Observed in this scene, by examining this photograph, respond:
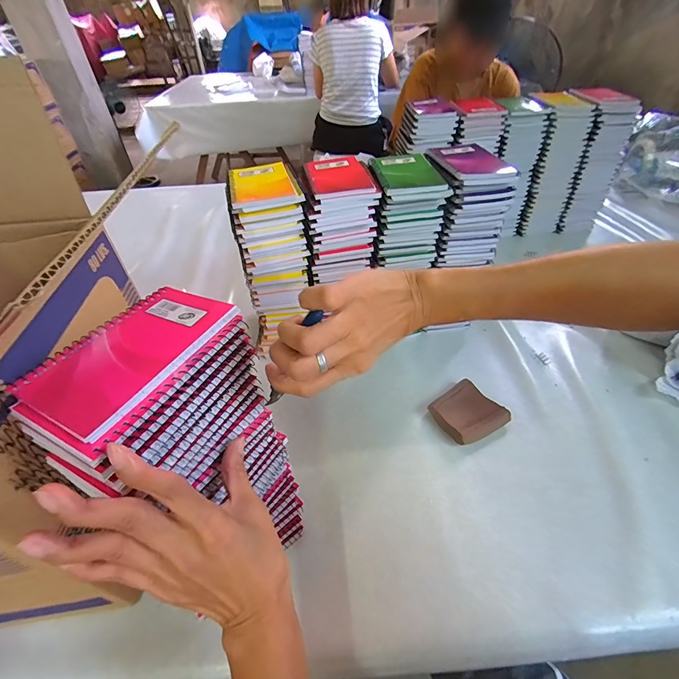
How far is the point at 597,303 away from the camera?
0.27m

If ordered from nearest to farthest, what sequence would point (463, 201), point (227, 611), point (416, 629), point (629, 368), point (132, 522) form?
point (132, 522) < point (227, 611) < point (416, 629) < point (463, 201) < point (629, 368)

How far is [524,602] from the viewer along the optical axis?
0.36m

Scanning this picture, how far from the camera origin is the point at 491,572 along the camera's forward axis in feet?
1.26

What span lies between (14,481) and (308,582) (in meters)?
0.29

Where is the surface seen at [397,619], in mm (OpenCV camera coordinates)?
(59, 282, 358)

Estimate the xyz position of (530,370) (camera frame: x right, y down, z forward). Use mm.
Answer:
(325, 53, 603)

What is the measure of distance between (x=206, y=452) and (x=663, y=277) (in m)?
0.35

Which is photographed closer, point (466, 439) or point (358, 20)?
point (466, 439)

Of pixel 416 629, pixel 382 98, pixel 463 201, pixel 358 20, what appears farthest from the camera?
pixel 382 98

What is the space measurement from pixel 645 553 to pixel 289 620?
40.5 cm

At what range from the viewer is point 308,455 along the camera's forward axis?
48.6 cm

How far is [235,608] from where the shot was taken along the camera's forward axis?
0.23 meters

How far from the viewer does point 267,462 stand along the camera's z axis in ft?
1.17

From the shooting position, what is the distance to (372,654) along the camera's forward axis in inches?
13.38

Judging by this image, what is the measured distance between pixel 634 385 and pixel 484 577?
1.316 ft

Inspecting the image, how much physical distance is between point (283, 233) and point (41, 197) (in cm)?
26.3

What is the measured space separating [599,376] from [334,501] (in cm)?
47.1

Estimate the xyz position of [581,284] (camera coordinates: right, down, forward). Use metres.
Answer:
(0.181, -0.041, 0.265)

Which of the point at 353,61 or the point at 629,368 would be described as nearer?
the point at 629,368

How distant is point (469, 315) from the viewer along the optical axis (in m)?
0.28

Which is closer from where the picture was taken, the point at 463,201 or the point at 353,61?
the point at 463,201

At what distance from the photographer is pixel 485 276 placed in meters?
0.28
